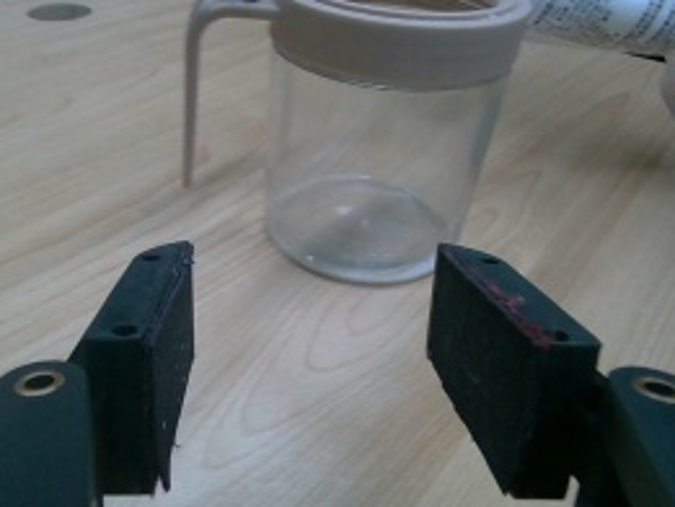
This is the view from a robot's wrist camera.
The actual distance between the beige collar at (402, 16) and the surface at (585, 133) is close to 21.8cm.
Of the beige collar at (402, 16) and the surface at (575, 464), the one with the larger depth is the beige collar at (402, 16).
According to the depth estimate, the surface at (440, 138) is 17.7cm from the camera.
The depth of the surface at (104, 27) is 40.5cm.
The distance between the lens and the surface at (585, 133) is 33.5cm.
